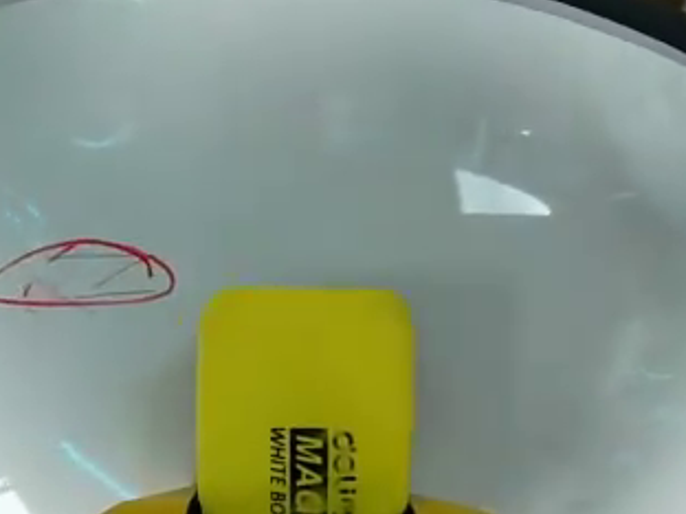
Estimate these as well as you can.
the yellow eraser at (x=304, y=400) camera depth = 9.8 cm.
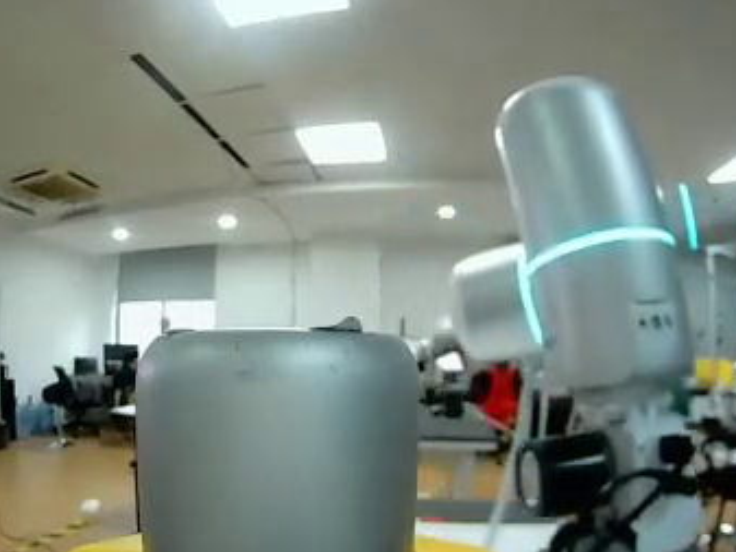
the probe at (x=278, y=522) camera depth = 6.8 cm.
